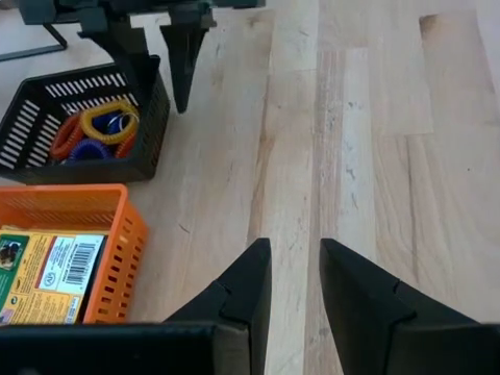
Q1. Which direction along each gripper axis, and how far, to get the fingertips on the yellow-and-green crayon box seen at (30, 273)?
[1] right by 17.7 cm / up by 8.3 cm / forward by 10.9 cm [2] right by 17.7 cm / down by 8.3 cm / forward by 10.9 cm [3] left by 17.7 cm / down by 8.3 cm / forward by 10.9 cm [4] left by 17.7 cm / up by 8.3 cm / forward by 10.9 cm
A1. 3

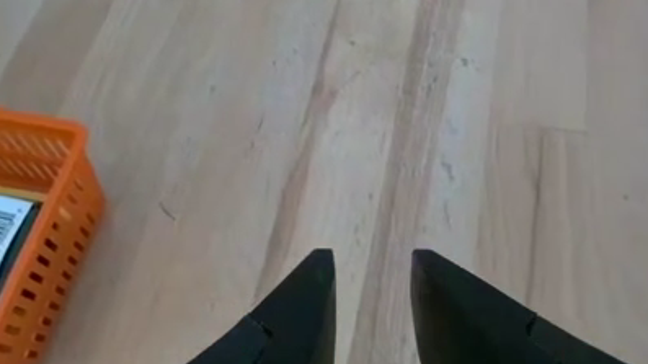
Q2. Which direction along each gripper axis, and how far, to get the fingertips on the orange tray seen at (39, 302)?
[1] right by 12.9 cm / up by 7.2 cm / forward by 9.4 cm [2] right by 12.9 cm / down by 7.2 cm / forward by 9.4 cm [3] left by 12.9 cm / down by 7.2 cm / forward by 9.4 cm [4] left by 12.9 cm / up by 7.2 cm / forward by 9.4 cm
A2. 3

